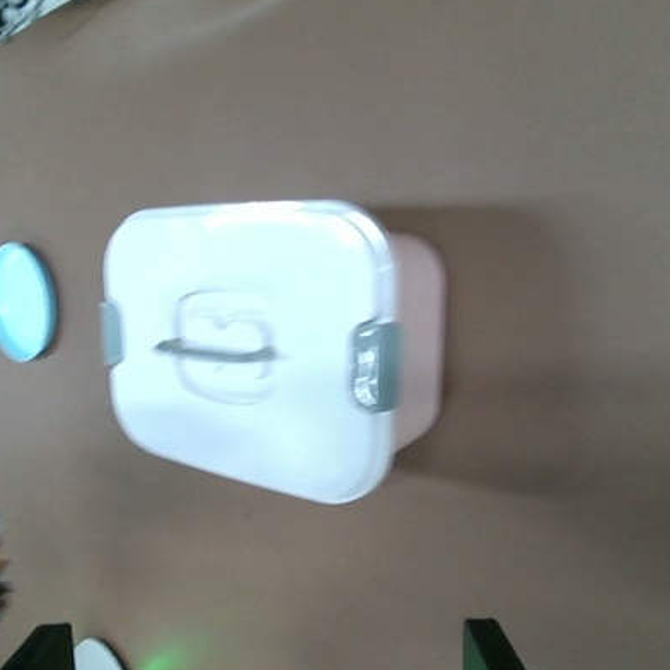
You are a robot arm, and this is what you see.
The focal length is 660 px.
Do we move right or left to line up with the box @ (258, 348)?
left

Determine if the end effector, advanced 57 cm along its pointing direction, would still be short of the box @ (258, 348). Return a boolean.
false

